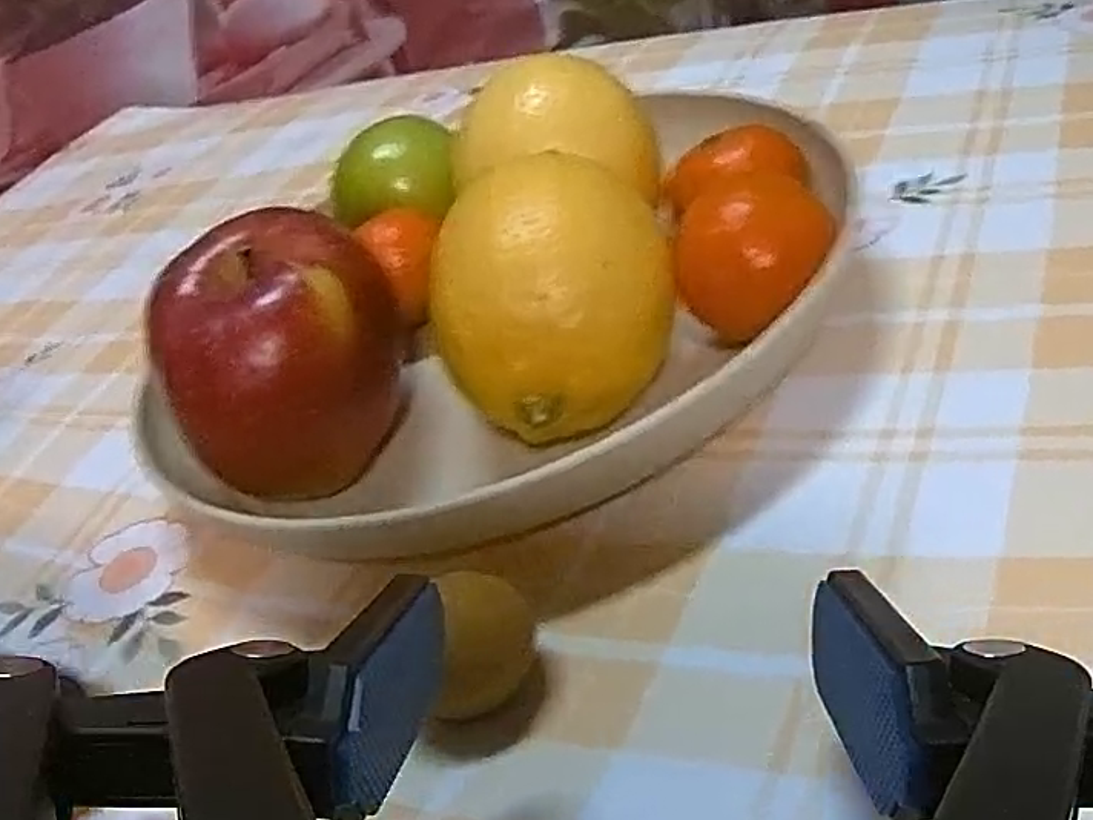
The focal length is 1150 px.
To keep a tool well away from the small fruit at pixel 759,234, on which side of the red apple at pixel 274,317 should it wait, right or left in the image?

left

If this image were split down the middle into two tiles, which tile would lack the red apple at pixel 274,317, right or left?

right

